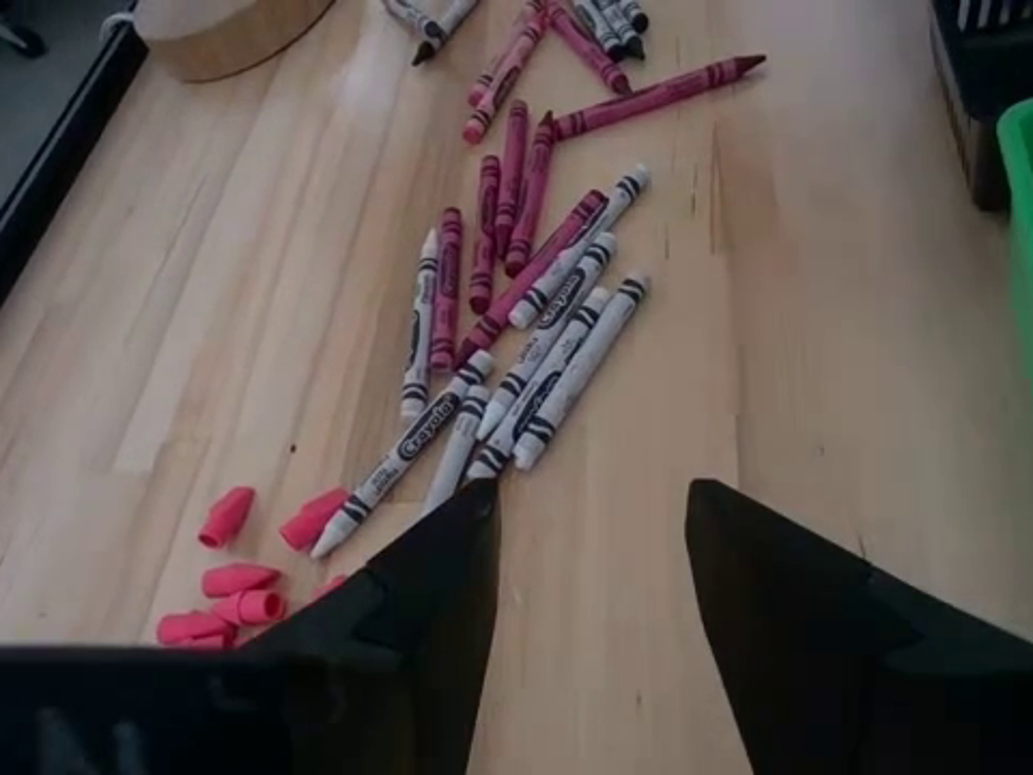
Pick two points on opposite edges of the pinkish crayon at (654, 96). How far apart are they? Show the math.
Real span ≈ 9.2 cm
Endpoints: (555, 131), (764, 59)
Span in pixels = √((764 - 555)² + (131 - 59)²) = 221 px
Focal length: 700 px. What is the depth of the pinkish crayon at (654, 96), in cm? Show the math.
Depth = focal length · real span / span in pixels = 700 · 9.2 / 221 = 29.1 cm
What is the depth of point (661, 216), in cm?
26.7
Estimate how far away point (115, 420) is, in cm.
30.3
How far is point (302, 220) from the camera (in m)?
0.34
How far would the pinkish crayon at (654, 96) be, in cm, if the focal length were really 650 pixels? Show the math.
Depth = focal length · real span / span in pixels = 650 · 9.2 / 221 = 27.1 cm
